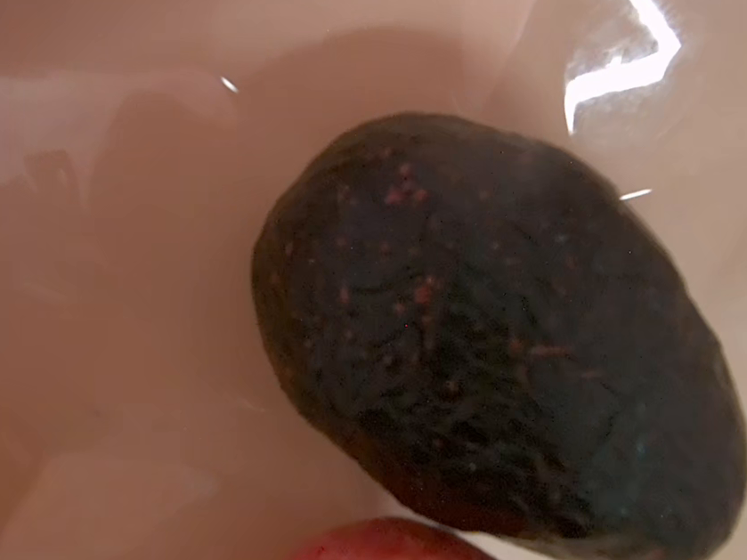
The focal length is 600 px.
Looking at the dark avocado, how wide is it? Give it in inches. Round it.
around 2 inches

Please tell me the depth of the dark avocado as seen from the camera. Give it in inches. Round it.
around 3 inches

how long is the dark avocado
Give it in inches. Round it.
around 3 inches

